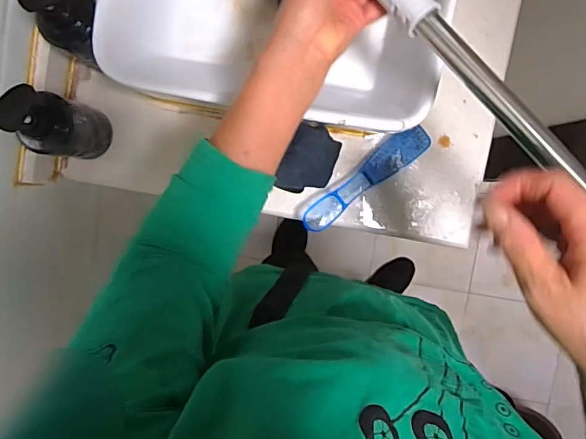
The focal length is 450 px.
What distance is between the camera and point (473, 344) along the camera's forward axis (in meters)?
1.262

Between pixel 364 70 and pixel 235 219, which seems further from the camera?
pixel 364 70

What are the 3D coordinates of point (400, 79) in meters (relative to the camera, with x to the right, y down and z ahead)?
(0.130, -0.170, 0.555)

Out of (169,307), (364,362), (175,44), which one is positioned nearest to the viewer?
(364,362)

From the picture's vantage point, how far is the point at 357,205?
0.621 m

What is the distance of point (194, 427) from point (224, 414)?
16 mm

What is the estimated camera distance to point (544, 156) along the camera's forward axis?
1.197 feet

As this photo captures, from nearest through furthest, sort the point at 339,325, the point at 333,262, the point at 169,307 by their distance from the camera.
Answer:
1. the point at 169,307
2. the point at 339,325
3. the point at 333,262

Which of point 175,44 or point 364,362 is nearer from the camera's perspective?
point 364,362

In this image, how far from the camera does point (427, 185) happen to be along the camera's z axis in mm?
604

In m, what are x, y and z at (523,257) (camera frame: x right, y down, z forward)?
(0.146, 0.024, 0.295)

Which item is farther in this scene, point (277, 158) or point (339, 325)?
point (277, 158)

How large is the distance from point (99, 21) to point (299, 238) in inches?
36.83

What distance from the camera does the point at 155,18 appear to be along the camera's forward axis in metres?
0.512

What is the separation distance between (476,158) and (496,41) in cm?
14.6

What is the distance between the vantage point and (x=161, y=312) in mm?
295

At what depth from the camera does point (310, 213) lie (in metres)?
0.580

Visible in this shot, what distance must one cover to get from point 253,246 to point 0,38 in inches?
37.20

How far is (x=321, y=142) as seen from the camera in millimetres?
576

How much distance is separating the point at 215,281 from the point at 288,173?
23.9cm

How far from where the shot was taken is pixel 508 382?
119.8 centimetres

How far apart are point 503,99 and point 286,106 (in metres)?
0.176

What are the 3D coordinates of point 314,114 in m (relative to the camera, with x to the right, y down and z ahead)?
(0.022, -0.109, 0.470)
